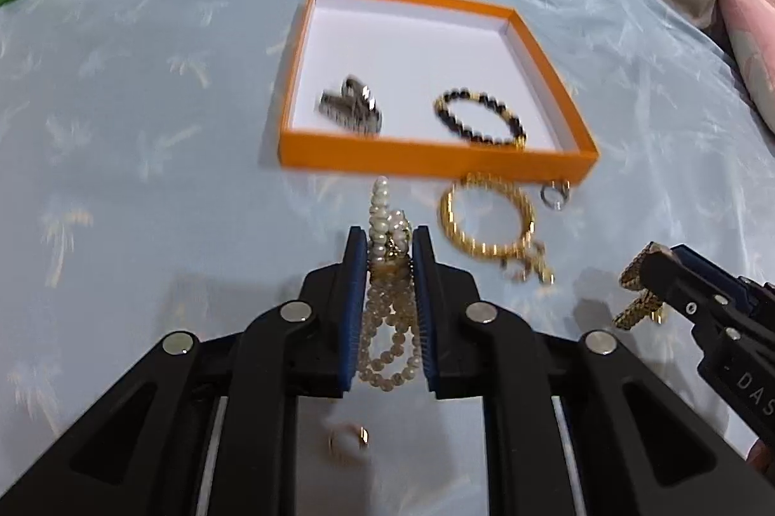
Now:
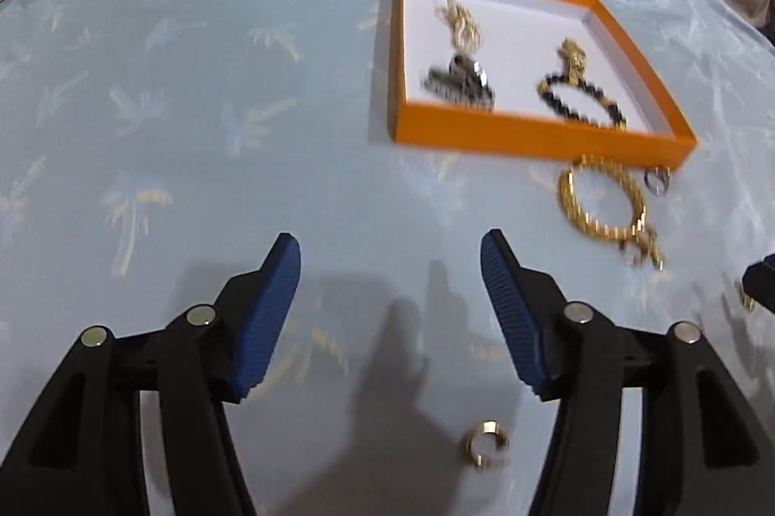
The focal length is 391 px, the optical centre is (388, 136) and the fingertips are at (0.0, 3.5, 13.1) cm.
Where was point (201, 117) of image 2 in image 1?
[119, 144]
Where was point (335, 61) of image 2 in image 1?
[239, 87]
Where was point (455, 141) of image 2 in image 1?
[337, 164]
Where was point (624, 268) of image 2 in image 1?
[503, 283]
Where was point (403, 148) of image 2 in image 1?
[288, 171]
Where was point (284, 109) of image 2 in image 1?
[189, 135]
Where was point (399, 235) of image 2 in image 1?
[277, 251]
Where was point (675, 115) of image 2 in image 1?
[579, 128]
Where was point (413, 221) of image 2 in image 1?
[291, 238]
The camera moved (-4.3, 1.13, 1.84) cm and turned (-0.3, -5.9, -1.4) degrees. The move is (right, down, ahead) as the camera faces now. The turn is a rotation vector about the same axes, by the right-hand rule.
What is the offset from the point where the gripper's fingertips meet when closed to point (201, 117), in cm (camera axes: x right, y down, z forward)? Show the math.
Match in image 1: (119, 144)
Lens distortion: too large to triangulate
Depth by eye ~ 20.7 cm
Right of the camera ~ -10.8 cm
Down from the camera ~ -1.1 cm
Offset = (right, down, depth) - fingertips = (-10.8, -1.1, 20.7) - (0.0, 3.5, 13.1) = (-10.8, -4.6, 7.6) cm
Between the fingers? no
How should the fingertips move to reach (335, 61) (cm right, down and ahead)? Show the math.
Match in image 1: (239, 87)
Lens distortion: too large to triangulate
Depth by eye ~ 25.9 cm
Right of the camera ~ -3.6 cm
Down from the camera ~ -5.1 cm
Offset = (right, down, depth) - fingertips = (-3.6, -5.1, 25.9) - (0.0, 3.5, 13.1) = (-3.6, -8.6, 12.8) cm
Between the fingers? no
